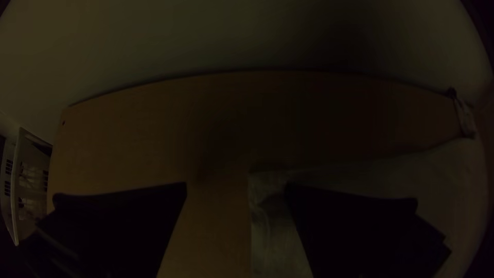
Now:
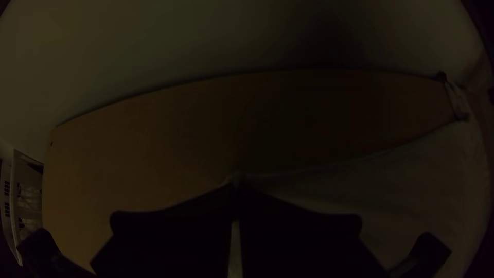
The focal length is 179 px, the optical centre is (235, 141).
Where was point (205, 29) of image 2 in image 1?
[242, 23]
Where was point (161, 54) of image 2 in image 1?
[194, 42]
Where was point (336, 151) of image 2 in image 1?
[356, 151]
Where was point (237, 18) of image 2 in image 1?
[274, 17]
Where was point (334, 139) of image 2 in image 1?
[355, 140]
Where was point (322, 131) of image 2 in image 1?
[345, 132]
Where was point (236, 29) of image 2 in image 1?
[272, 27]
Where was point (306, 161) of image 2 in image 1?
[330, 158]
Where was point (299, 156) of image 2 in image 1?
[325, 153]
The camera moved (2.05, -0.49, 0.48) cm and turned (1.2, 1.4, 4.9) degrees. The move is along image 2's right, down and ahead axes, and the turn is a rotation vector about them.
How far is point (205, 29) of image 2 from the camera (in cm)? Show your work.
Same point in image 1: (242, 23)
Lens distortion: too large to triangulate
Depth ≈ 13.2 cm
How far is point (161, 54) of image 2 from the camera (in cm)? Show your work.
Same point in image 1: (194, 42)
Lens distortion: too large to triangulate
Depth ≈ 14.6 cm
